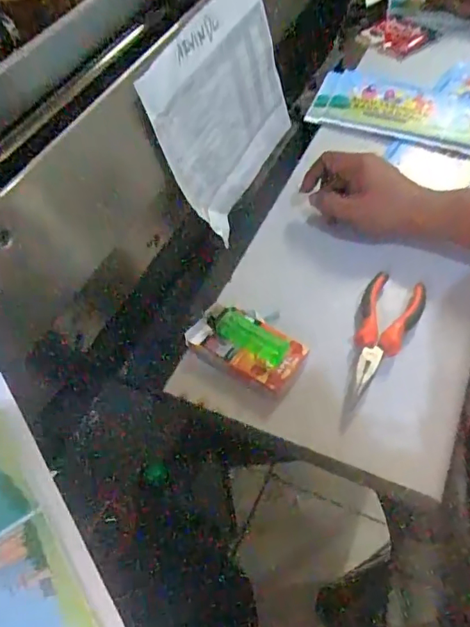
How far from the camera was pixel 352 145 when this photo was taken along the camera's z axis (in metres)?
0.643

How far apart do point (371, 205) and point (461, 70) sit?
367 mm

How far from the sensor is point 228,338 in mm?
434

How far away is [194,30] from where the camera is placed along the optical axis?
564 millimetres

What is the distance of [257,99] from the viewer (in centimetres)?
70.2

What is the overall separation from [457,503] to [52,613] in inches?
14.78

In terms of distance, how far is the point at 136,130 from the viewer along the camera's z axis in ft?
1.695

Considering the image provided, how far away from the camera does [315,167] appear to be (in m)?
0.532

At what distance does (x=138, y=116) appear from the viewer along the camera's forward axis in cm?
50.7

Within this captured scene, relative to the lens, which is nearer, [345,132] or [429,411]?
[429,411]

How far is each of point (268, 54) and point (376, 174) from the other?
1.006ft

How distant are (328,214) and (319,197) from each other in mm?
20

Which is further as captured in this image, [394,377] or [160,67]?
[160,67]

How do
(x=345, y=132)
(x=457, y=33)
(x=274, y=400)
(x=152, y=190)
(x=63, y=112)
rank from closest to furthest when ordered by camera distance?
(x=274, y=400)
(x=63, y=112)
(x=152, y=190)
(x=345, y=132)
(x=457, y=33)

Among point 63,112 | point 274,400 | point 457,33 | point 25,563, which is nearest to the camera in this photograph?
point 25,563

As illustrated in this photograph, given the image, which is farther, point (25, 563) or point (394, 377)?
point (394, 377)

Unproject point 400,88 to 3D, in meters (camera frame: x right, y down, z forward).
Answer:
(0.227, -0.303, 0.705)

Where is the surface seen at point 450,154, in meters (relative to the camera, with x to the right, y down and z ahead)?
(0.265, -0.192, 0.622)

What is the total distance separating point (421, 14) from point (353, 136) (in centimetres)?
34.0

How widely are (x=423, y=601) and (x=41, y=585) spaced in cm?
36.5

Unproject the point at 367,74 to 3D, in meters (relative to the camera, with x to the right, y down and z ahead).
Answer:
(0.185, -0.328, 0.721)

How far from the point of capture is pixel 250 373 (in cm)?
41.8

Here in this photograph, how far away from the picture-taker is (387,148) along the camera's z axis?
634 millimetres
